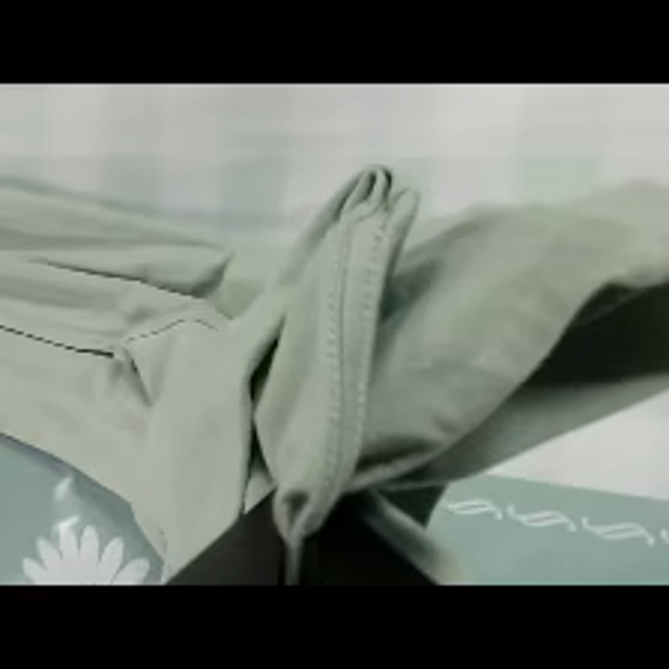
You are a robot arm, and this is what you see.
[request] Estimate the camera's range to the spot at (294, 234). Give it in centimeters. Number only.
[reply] 37.9
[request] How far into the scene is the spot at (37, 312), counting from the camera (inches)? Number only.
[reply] 16.7
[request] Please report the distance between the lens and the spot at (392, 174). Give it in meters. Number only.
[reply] 0.357
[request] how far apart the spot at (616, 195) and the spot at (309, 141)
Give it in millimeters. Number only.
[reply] 156
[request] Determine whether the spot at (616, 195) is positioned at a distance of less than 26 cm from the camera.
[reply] nope
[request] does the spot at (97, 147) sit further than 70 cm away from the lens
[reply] nope
